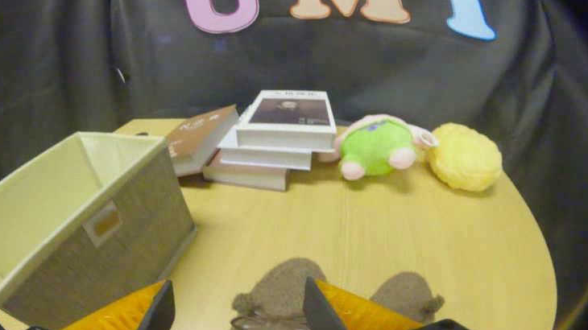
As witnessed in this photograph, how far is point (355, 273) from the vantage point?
305mm

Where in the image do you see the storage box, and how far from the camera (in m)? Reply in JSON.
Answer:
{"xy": [74, 230], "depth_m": 0.148}

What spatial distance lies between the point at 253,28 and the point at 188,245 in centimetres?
76.3

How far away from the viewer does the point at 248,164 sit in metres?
0.467

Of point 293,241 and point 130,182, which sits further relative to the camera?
point 293,241

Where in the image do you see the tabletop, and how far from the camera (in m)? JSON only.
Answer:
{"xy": [365, 237], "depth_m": 0.360}

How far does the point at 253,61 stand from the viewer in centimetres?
81.3

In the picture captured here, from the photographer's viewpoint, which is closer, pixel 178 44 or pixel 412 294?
pixel 412 294

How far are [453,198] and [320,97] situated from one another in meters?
0.391

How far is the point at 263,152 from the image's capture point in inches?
17.92

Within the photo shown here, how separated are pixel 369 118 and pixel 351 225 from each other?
9.67 inches

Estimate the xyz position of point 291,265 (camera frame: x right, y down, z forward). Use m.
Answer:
(0.000, 0.140, 0.303)

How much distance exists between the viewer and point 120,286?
20.4cm

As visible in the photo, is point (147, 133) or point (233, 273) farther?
point (147, 133)

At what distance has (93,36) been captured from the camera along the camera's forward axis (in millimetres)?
667

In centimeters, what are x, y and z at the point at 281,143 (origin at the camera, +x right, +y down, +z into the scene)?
(-2.0, -4.2, 44.7)

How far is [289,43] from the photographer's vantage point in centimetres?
76.2

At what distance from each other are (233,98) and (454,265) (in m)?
0.855

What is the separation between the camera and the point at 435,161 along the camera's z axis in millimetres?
496
